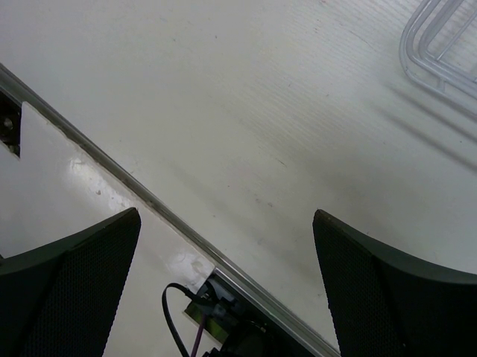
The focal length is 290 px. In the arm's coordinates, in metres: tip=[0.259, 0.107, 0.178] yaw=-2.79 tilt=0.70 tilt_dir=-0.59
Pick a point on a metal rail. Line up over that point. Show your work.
Metal rail: at (149, 204)
Where the gripper would land: (307, 149)
Gap right in the picture ≈ -0.219 m
Gap up in the picture ≈ -0.104 m
Picture right, in the arm's axes = (cos(yaw), sin(yaw)) = (cos(-2.79), sin(-2.79)) = (-0.939, -0.344)
Picture up, in the arm's axes = (-sin(yaw), cos(yaw)) = (0.344, -0.939)
Move = gap right × picture right + gap up × picture up = -0.219 × (-0.939, -0.344) + (-0.104) × (0.344, -0.939) = (0.170, 0.173) m
Goal = tip + move = (0.259, 0.107) + (0.170, 0.173) = (0.429, 0.280) m
Distance to move = √(0.170² + 0.173²) = 0.243 m
Lined up to begin with (within 0.02 m)? 0.243 ≥ 0.02, so no
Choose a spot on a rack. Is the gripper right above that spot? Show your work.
Rack: at (440, 44)
Where the gripper would land: (307, 149)
Gap right in the picture ≈ 0.095 m
Gap up in the picture ≈ 0.092 m
Picture right, in the arm's axes = (cos(yaw), sin(yaw)) = (cos(-2.79), sin(-2.79)) = (-0.939, -0.344)
Picture up, in the arm's axes = (-sin(yaw), cos(yaw)) = (0.344, -0.939)
Move = gap right × picture right + gap up × picture up = 0.095 × (-0.939, -0.344) + 0.092 × (0.344, -0.939) = (-0.058, -0.119) m
Goal = tip + move = (0.259, 0.107) + (-0.058, -0.119) = (0.201, -0.012) m
Distance to move = √((-0.058)² + (-0.119)²) = 0.132 m
Lined up (within 0.02 m)? 0.132 ≥ 0.02, so no
